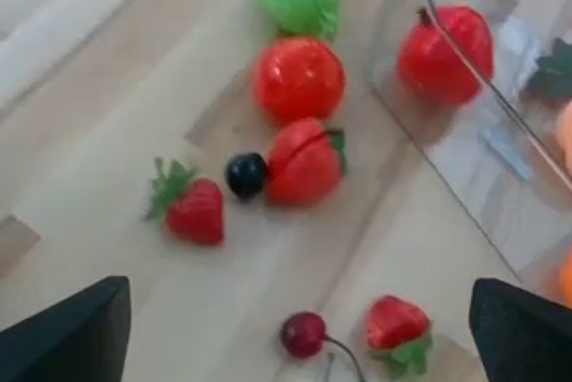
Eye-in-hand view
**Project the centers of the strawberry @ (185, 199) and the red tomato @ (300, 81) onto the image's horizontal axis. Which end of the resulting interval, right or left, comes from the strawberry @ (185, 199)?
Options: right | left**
left

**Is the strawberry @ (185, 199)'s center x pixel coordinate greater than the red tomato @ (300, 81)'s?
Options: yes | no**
no

